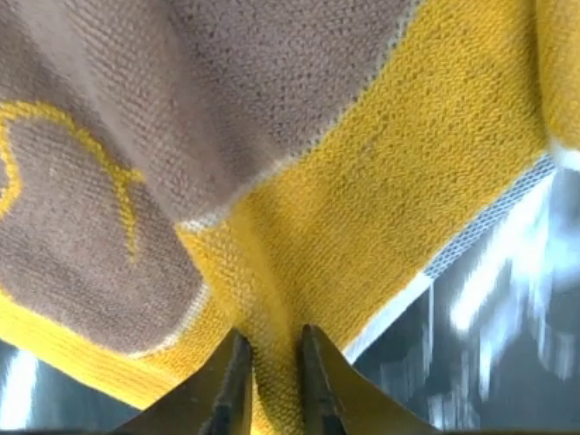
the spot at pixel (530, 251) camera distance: 5.7 inches
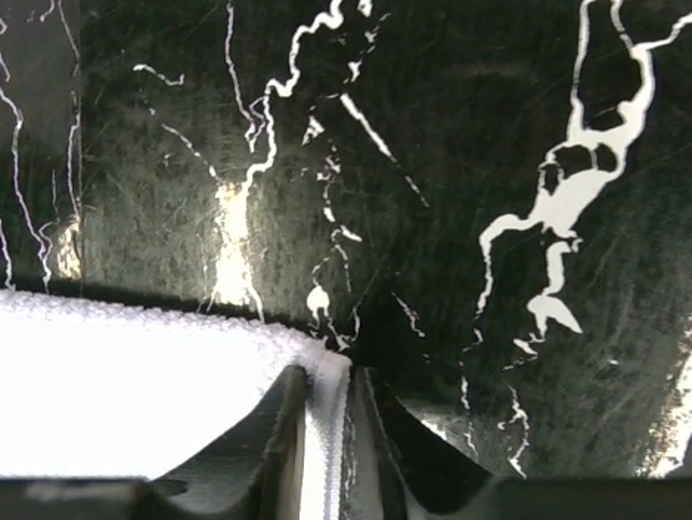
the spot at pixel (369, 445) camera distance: 4.9 inches
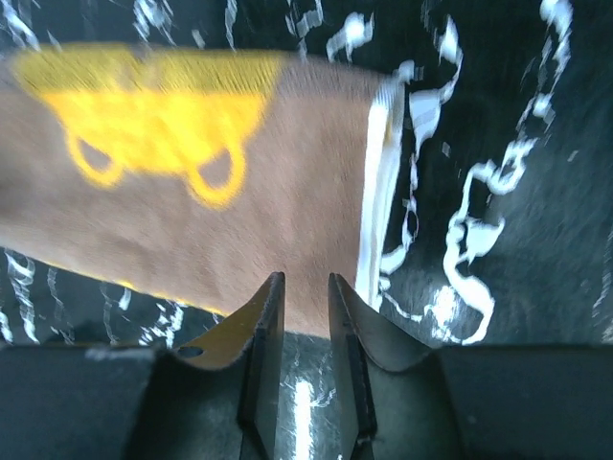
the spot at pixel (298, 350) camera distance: 8.8 inches
